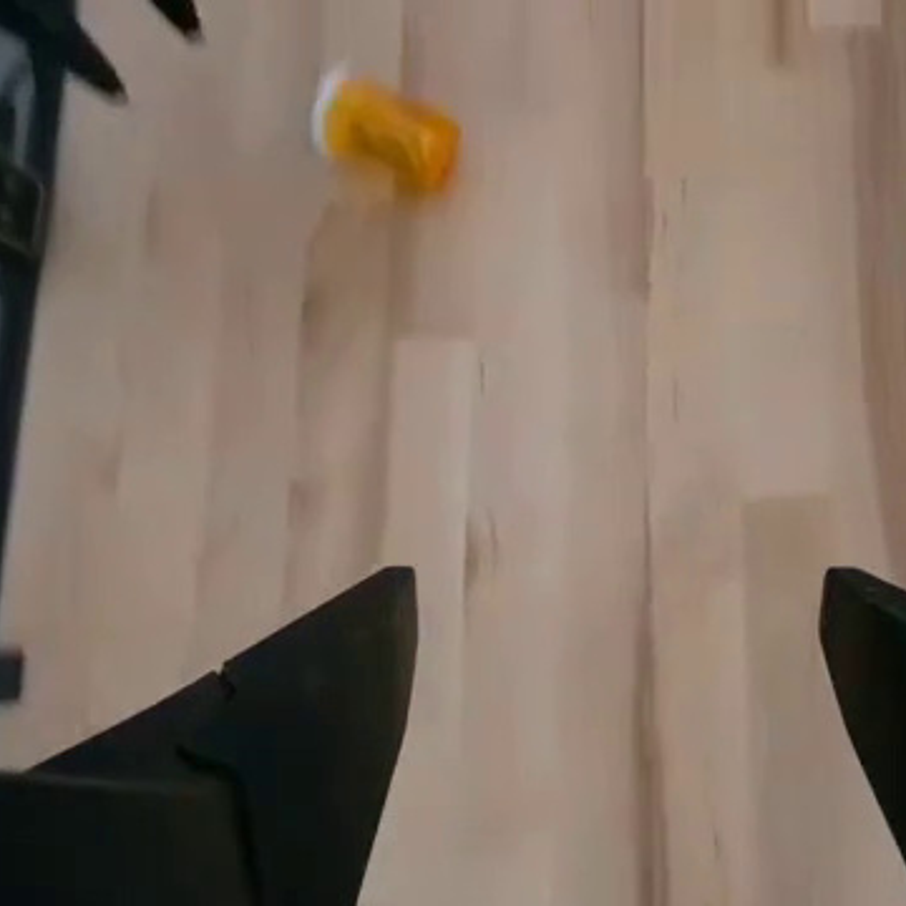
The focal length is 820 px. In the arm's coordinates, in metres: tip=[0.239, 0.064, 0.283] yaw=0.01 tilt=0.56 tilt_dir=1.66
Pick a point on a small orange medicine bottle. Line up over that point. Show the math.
Small orange medicine bottle: pixel (383, 129)
Going straight down, the gripper lands at: (606, 620)
Offset right in the picture ≈ -0.113 m
Offset up in the picture ≈ 0.248 m
Picture right, in the arm's axes = (cos(yaw), sin(yaw)) = (cos(0.01), sin(0.01)) = (1.000, 0.010)
Picture up, in the arm's axes = (-sin(yaw), cos(yaw)) = (-0.010, 1.000)
Move = offset right × picture right + offset up × picture up = -0.113 × (1.000, 0.010) + 0.248 × (-0.010, 1.000) = (-0.115, 0.247) m
Target = tip + move = (0.239, 0.064) + (-0.115, 0.247) = (0.124, 0.311) m
Distance to move = √((-0.115)² + 0.247²) = 0.272 m
Lined up before the move (within 0.02 m)? 0.272 ≥ 0.02, so no
